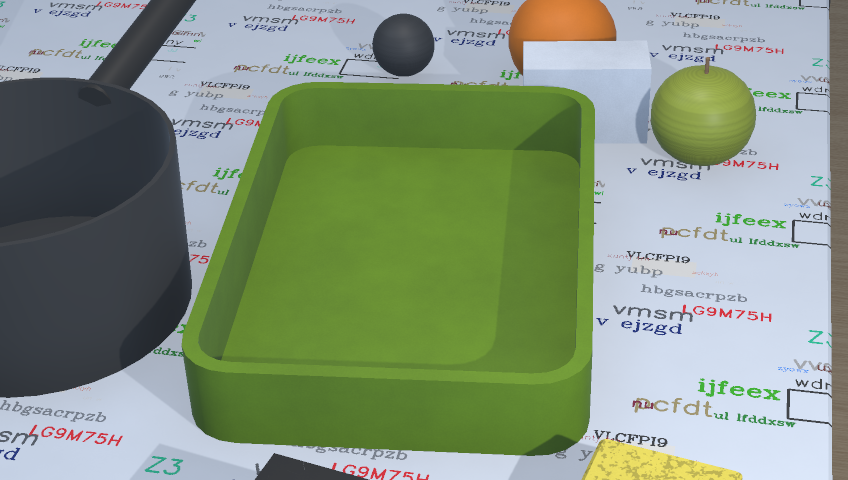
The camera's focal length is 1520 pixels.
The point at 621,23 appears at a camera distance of 110.5 cm.
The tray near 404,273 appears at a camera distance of 85.2 cm.
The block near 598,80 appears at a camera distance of 94.1 cm.
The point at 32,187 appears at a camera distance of 89.5 cm.
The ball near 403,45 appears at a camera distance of 101.9 cm.
